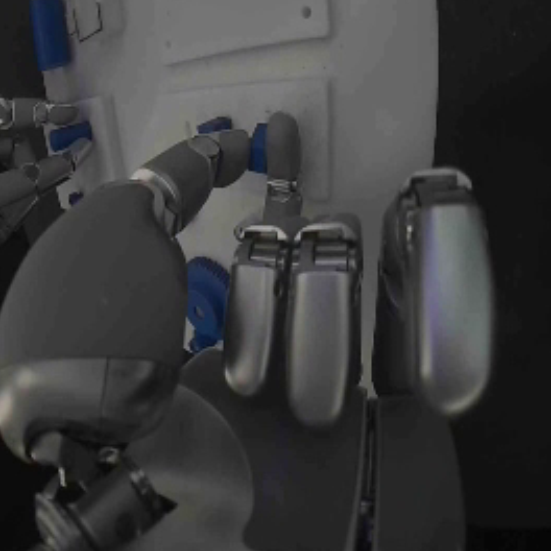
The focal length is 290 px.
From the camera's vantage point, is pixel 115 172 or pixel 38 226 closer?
pixel 115 172

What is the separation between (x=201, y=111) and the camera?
148mm

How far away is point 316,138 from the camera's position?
0.130 m

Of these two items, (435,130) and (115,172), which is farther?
(115,172)

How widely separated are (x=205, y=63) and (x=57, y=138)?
14.2cm

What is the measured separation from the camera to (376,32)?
10.3 cm

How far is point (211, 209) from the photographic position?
0.623 ft

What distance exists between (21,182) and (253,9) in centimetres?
19.9

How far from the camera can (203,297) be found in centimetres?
20.3

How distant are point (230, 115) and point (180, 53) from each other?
4.5cm

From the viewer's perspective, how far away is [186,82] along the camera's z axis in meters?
0.151

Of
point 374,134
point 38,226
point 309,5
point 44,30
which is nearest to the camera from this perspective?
point 309,5

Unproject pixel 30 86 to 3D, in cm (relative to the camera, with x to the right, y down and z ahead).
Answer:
(-33.0, -19.1, 24.8)

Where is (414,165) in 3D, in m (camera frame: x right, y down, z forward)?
(0.068, -0.038, 0.125)

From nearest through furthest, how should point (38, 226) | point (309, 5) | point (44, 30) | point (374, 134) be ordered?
point (309, 5)
point (374, 134)
point (44, 30)
point (38, 226)

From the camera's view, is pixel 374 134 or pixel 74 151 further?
pixel 74 151

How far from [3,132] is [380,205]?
0.910ft

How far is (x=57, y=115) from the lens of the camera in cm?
17.2

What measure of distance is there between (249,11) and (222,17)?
17 mm

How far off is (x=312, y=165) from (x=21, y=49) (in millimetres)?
420

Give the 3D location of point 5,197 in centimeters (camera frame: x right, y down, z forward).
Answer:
(-19.9, -3.5, 14.4)

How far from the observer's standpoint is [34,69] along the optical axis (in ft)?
0.752

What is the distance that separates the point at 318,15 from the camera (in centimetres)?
10.2
